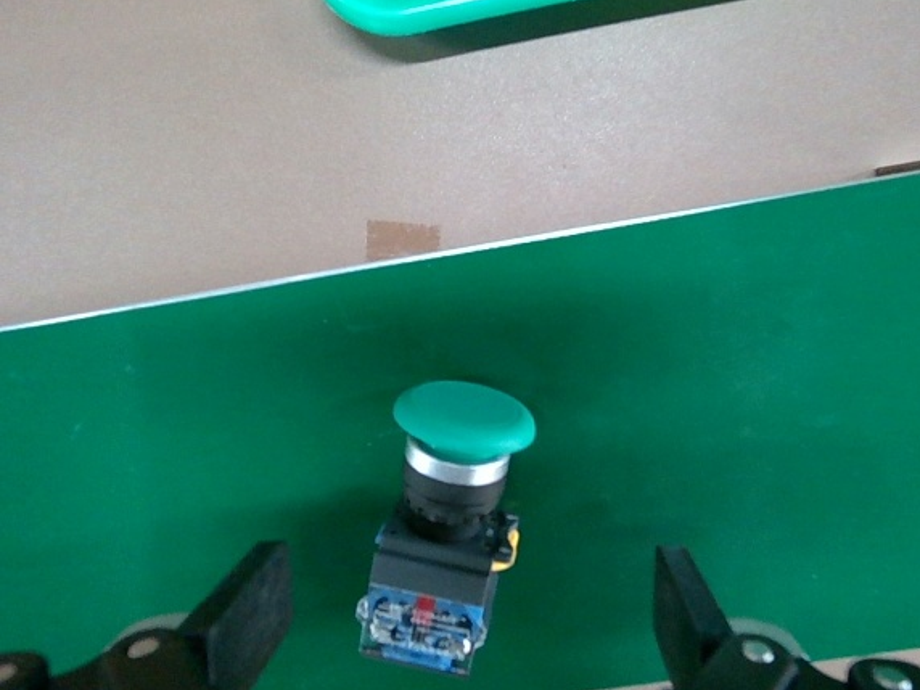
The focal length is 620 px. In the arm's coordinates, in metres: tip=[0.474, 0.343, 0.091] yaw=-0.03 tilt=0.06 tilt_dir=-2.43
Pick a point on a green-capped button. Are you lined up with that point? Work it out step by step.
Green-capped button: pixel (451, 510)
Spot straight below the gripper: (477, 562)
Error right in the picture ≈ -0.007 m
Error up in the picture ≈ 0.014 m
Picture right, in the arm's axes = (cos(yaw), sin(yaw)) = (cos(-0.03), sin(-0.03)) = (1.000, -0.030)
Picture up, in the arm's axes = (-sin(yaw), cos(yaw)) = (0.030, 1.000)
Move = error right × picture right + error up × picture up = -0.007 × (1.000, -0.030) + 0.014 × (0.030, 1.000) = (-0.007, 0.014) m
Target = tip + move = (0.474, 0.343) + (-0.007, 0.014) = (0.467, 0.357) m
Length of the move = √((-0.007)² + 0.014²) = 0.016 m
Lined up (within 0.02 m)? 0.016 < 0.02, so yes
